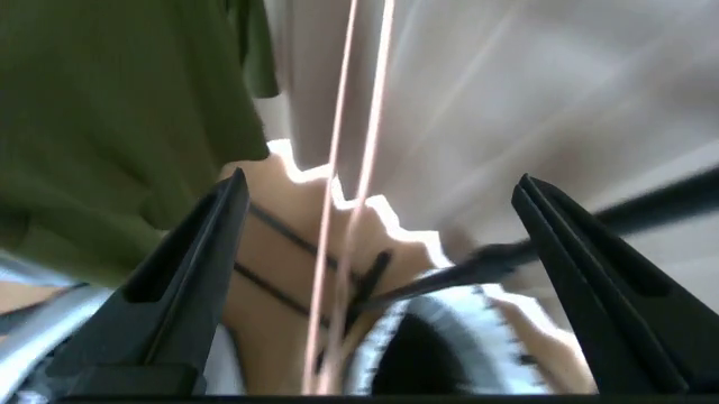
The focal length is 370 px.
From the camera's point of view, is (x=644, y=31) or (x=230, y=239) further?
(x=644, y=31)

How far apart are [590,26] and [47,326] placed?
3.234 feet

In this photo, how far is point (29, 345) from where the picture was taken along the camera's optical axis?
0.678m

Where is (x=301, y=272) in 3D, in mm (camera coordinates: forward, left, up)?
(1029, 150, -195)

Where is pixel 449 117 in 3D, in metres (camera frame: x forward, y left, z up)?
(0.588, -0.153, 0.138)

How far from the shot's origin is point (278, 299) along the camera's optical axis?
1.005 meters

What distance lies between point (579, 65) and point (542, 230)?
1.031 ft

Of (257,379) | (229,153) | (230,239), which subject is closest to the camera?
(230,239)

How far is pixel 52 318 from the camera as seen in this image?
0.706 meters

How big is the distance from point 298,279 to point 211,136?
597mm

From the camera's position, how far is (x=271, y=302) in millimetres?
999

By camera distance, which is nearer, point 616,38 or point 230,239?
point 230,239

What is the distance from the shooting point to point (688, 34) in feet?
1.053

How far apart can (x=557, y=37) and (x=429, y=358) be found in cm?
81.7

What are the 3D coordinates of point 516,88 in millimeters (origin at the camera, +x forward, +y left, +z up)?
(472, -210, 150)

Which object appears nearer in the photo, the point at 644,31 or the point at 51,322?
the point at 644,31

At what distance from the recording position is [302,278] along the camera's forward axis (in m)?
1.026

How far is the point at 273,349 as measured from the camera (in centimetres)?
97.5

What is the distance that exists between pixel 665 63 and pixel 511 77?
0.504ft

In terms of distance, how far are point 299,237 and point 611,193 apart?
758mm

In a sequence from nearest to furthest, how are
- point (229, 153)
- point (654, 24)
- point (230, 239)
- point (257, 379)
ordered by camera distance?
point (230, 239)
point (654, 24)
point (229, 153)
point (257, 379)

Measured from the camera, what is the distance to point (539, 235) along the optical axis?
18.6 cm

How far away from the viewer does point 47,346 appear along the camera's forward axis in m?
0.686
